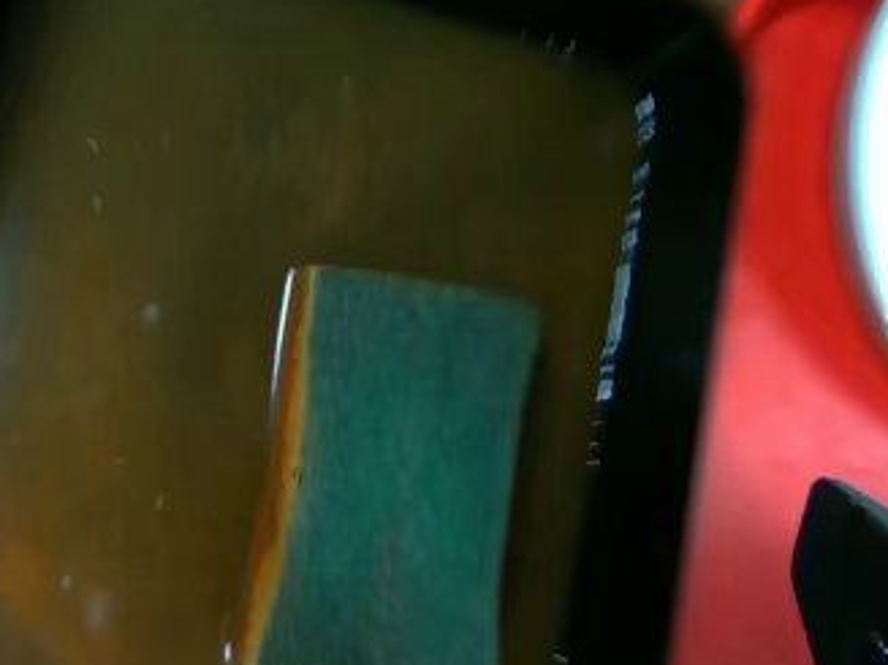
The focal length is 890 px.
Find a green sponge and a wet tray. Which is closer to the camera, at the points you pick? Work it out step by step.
Green sponge: pixel (405, 356), depth ~ 19.5 cm
Wet tray: pixel (256, 77), depth ~ 22.4 cm
Compare the depths: 19.5 < 22.4
Closer to the camera: green sponge
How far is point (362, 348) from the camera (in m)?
0.193
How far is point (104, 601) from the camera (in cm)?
20.0
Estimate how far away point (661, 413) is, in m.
0.218
